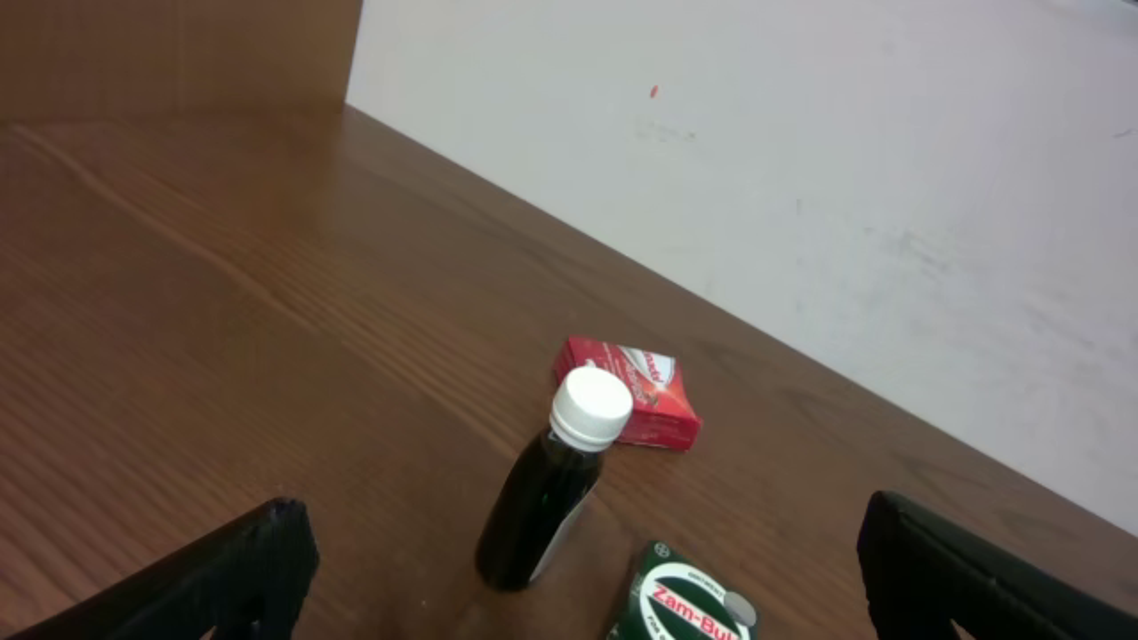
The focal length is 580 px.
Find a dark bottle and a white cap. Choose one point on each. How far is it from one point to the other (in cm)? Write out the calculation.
Dark bottle: at (555, 472), depth ≈ 22.8 cm
White cap: at (591, 411), depth ≈ 21.6 cm
Difference in the image plane ≈ 2.9 cm
Depth difference = 22.8 - 21.6 = 1.2 cm
Distance = √(difference in the image plane² + depth difference²) = √(2.9² + 1.2²) = 3.1 cm
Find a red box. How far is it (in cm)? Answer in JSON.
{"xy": [665, 424], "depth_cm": 37.6}
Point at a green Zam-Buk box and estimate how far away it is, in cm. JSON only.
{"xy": [681, 607], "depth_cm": 26.3}
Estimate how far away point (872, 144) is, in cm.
52.0
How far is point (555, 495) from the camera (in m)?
0.23
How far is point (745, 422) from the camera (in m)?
0.46
